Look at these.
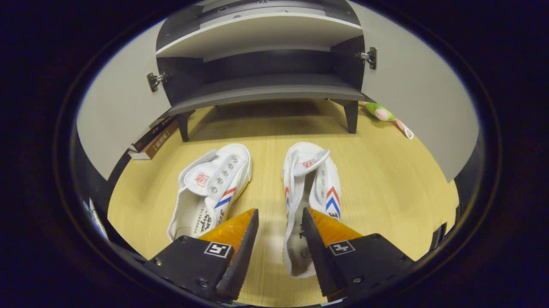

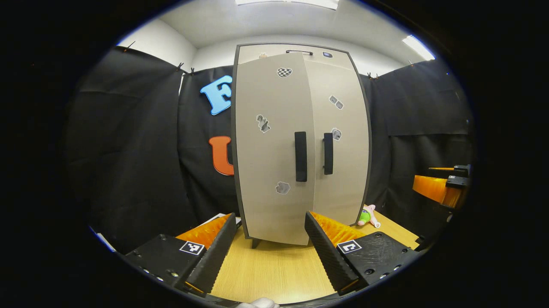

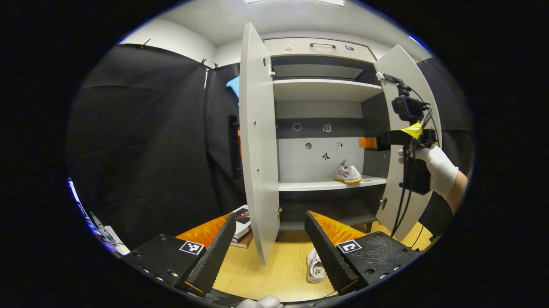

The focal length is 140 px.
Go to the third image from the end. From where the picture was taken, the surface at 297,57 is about 354 millimetres away.
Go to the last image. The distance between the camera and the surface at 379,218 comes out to 399 millimetres.
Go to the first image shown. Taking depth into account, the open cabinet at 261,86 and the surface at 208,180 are 251 millimetres apart.
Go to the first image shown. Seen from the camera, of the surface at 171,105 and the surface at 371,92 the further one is the surface at 171,105.
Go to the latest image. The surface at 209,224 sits 109 millimetres from the camera.
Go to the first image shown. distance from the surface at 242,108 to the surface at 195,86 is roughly 201 millimetres
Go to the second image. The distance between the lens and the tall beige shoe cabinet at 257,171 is 421 millimetres.
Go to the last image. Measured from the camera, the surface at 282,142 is 677 millimetres away.
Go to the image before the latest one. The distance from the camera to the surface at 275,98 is 363 millimetres.
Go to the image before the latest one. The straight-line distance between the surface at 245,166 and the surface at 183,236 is 365 millimetres.
